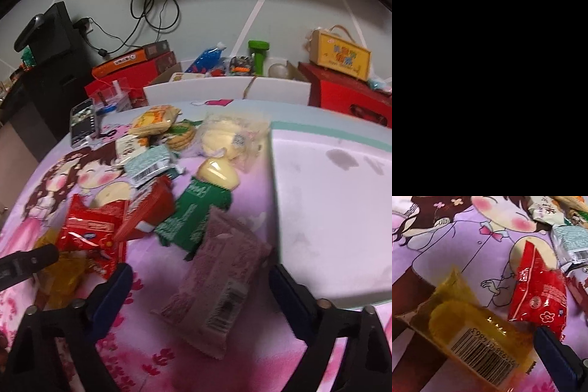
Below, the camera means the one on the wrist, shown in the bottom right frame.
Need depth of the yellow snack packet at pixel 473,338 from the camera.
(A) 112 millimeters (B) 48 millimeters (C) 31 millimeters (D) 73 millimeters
(A) 112 millimeters
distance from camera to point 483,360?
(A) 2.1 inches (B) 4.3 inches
(B) 4.3 inches
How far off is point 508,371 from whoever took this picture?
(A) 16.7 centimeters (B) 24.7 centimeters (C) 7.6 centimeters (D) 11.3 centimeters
(D) 11.3 centimeters
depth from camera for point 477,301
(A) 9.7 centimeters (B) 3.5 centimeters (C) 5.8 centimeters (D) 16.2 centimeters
(D) 16.2 centimeters
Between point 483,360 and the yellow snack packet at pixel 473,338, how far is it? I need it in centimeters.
1.6 centimeters
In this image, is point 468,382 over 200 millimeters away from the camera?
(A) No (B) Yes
(A) No
